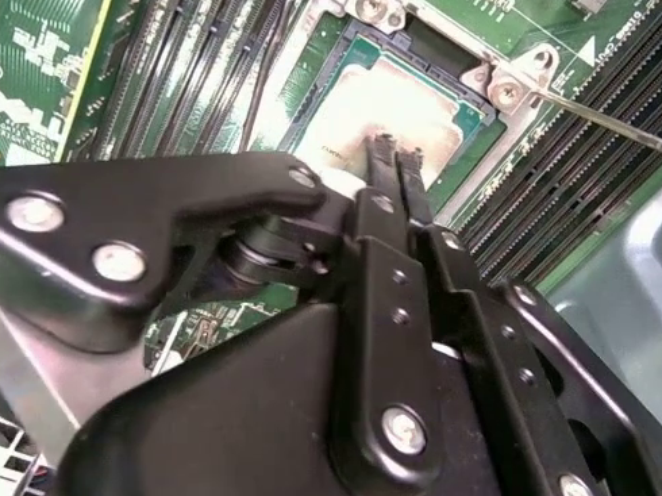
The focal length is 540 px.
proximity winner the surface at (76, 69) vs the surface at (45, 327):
the surface at (45, 327)
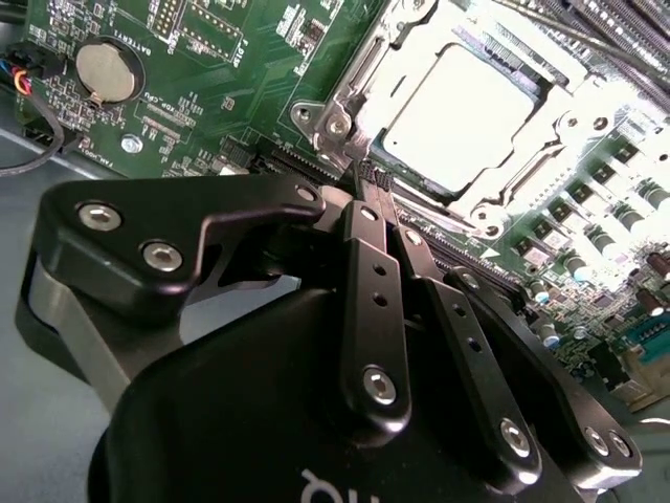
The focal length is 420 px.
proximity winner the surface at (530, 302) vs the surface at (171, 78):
the surface at (171, 78)
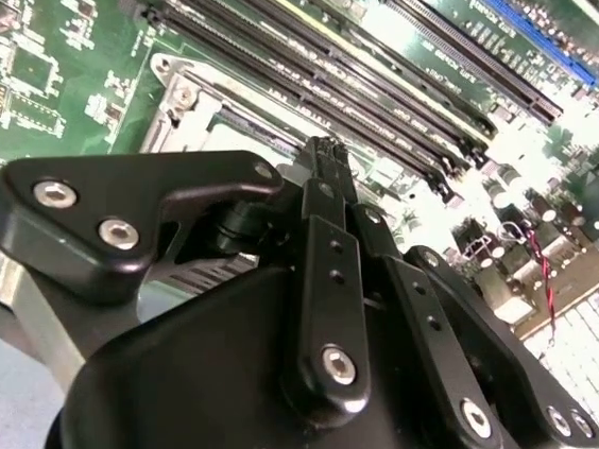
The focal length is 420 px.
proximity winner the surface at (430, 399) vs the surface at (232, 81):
the surface at (430, 399)
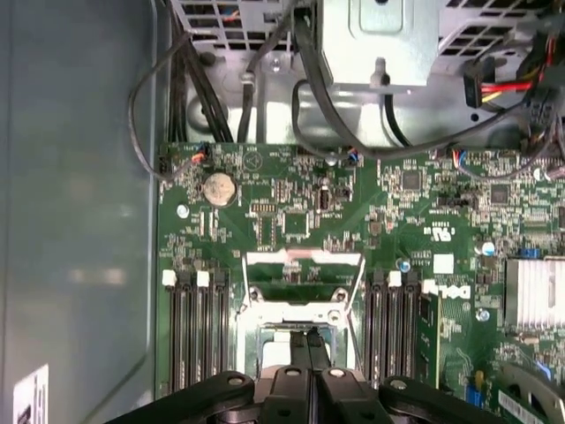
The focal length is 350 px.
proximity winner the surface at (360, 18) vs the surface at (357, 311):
the surface at (360, 18)
